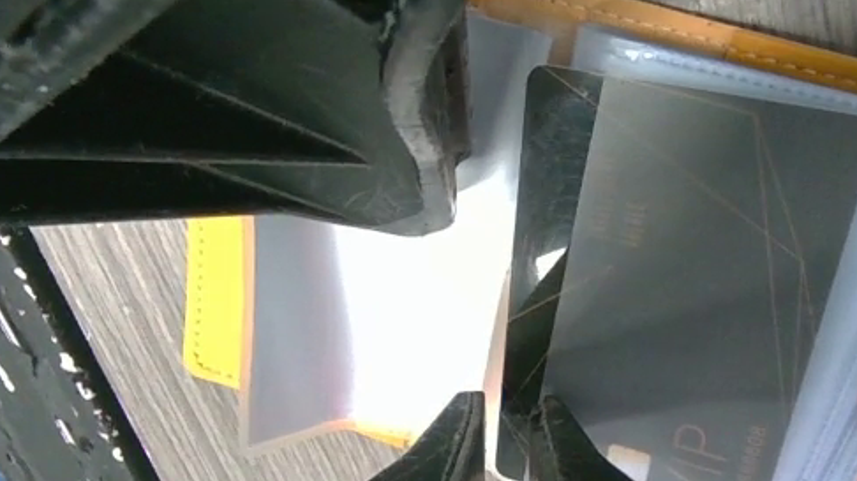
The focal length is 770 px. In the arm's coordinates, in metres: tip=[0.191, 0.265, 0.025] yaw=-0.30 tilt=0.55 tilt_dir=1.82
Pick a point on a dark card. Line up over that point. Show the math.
Dark card: at (690, 185)
Going straight down, the gripper lands at: (504, 406)
Error right in the picture ~ 0.032 m
Error up in the picture ~ 0.046 m
Picture right, in the arm's axes = (cos(yaw), sin(yaw)) = (cos(-0.30), sin(-0.30)) = (0.955, -0.296)
Picture up, in the arm's axes = (-sin(yaw), cos(yaw)) = (0.296, 0.955)
Move = error right * picture right + error up * picture up = 0.032 * (0.955, -0.296) + 0.046 * (0.296, 0.955) = (0.044, 0.034) m
Goal = tip + move = (0.191, 0.265) + (0.044, 0.034) = (0.235, 0.299) m
Distance to move = sqrt(0.044**2 + 0.034**2) = 0.056 m
Lined up to begin with (within 0.02 m)? 0.056 >= 0.02, so no
